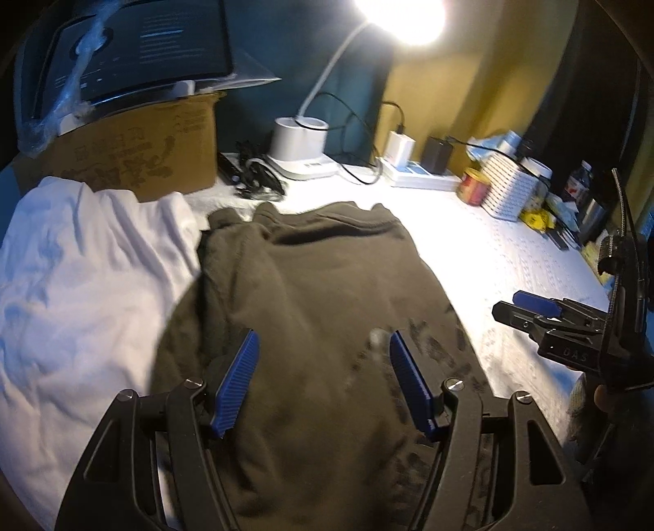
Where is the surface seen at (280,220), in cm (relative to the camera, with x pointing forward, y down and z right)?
(24.1, -4.7, -4.4)

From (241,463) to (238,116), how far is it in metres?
0.430

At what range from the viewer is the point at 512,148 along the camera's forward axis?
0.345 metres

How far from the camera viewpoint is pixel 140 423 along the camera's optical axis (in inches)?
2.11

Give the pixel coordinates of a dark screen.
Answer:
(143, 49)

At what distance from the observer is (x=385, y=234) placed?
0.268 m

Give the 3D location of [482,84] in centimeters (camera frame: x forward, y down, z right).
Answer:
(31.5, -36.4, 31.2)

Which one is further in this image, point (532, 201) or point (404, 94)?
point (532, 201)

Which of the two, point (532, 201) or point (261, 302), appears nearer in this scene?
point (261, 302)

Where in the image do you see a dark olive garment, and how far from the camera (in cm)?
(327, 286), 20.6 cm

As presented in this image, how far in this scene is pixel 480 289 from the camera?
26.0 cm

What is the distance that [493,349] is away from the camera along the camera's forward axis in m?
0.202

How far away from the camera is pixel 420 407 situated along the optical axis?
0.071 metres

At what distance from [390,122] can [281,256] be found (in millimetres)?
329

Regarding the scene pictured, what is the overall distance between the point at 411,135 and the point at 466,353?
0.389m

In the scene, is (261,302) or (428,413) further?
(261,302)

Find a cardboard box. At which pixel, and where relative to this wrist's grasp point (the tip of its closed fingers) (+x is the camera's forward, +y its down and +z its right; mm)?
(135, 150), offset (59, -162, -206)

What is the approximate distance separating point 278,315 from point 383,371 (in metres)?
0.080

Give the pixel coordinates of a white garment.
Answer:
(82,278)

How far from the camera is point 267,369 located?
134 millimetres

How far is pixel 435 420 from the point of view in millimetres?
62

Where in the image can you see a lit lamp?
(401,16)
